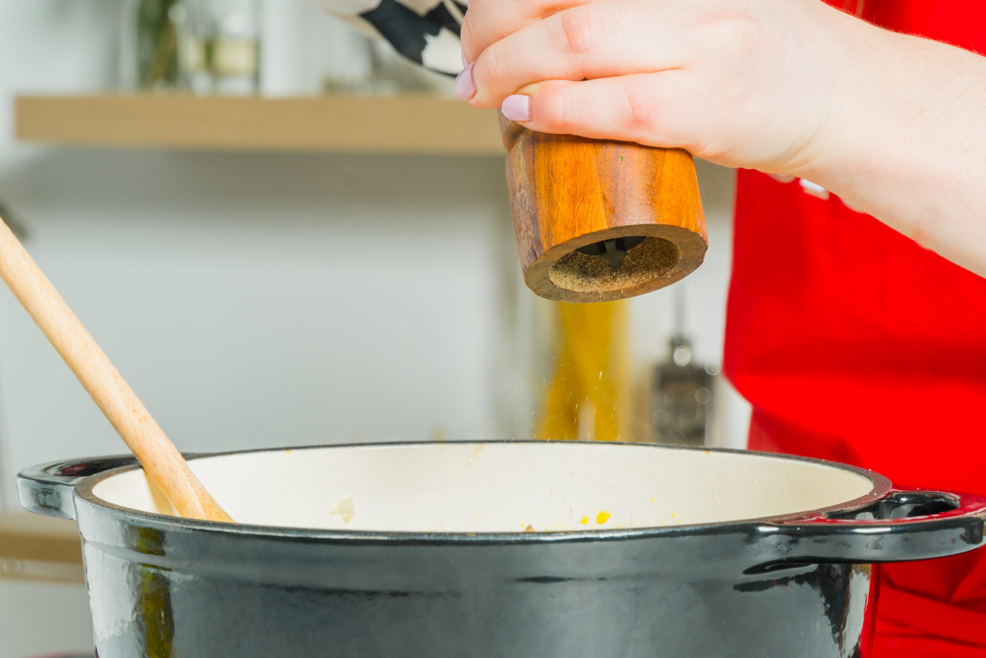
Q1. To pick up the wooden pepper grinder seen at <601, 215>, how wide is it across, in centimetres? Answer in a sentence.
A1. Side to side, the width of the wooden pepper grinder seen at <601, 215> is about 6.4 centimetres.

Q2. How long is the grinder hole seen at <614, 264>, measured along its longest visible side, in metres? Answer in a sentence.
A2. At full length, the grinder hole seen at <614, 264> measures close to 0.044 metres.

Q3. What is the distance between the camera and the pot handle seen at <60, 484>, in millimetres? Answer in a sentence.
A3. The camera is separated from the pot handle seen at <60, 484> by 487 millimetres.

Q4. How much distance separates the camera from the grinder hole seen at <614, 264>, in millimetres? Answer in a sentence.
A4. The grinder hole seen at <614, 264> is at a depth of 472 millimetres.

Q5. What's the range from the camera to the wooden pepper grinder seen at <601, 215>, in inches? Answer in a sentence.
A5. The range from the camera to the wooden pepper grinder seen at <601, 215> is 16.7 inches.

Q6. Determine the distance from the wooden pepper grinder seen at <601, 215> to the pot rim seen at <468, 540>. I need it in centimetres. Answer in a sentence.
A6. In the real scene, the wooden pepper grinder seen at <601, 215> and the pot rim seen at <468, 540> are separated by 10.8 centimetres, point to point.

